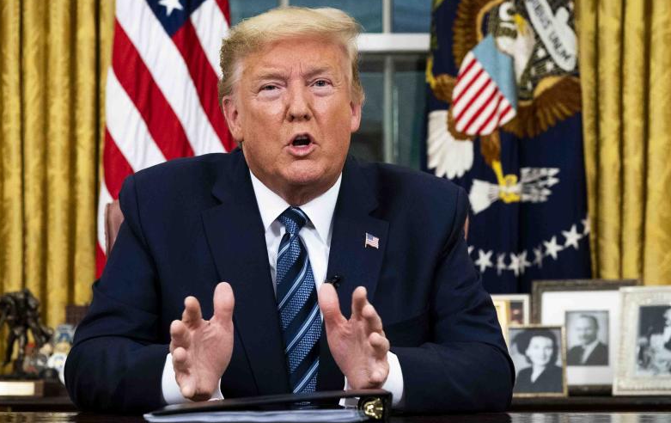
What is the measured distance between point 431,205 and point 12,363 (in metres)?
2.16

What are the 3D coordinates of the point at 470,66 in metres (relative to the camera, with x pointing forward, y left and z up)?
(3.95, -0.48, 0.51)

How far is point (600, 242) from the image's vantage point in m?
4.02

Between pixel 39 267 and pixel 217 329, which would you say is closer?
pixel 217 329

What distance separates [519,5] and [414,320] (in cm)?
216

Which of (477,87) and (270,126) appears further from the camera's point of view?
(477,87)

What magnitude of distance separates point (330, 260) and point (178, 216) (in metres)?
0.32

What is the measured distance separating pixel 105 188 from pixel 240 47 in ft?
5.80

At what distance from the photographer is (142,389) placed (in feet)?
5.93

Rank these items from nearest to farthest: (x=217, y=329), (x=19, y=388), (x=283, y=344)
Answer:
(x=217, y=329) → (x=283, y=344) → (x=19, y=388)

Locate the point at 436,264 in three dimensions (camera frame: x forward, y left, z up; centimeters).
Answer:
(216, -20, -10)

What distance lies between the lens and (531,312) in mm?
3788

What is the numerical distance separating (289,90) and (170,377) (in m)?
0.67

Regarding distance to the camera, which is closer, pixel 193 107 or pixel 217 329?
pixel 217 329

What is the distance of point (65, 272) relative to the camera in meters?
4.05

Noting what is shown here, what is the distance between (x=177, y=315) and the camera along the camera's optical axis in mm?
2081

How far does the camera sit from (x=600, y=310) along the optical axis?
3708 mm

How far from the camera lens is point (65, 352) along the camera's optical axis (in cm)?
362

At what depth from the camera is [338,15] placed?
2.24 m

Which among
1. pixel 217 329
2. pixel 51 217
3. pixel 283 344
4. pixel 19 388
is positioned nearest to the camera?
pixel 217 329

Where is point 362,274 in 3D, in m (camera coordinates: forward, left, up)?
(2.07, -0.05, -0.12)

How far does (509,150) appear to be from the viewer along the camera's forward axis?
3933mm

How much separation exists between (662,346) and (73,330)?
194cm
